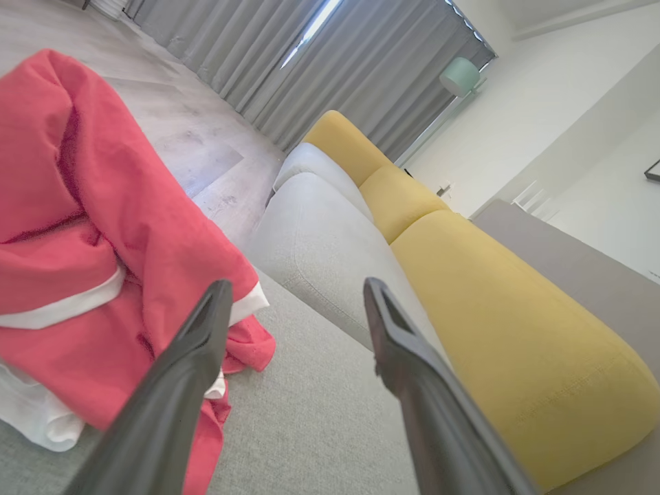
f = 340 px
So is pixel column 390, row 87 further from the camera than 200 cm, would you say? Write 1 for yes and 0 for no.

1

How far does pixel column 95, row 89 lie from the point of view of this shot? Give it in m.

approx. 0.157 m

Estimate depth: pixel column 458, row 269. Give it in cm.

approx. 123.2 cm

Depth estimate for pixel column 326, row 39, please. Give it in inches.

approx. 128.2 in

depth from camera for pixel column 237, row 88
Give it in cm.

approx. 334.1 cm

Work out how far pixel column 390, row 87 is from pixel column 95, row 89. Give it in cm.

approx. 369.3 cm

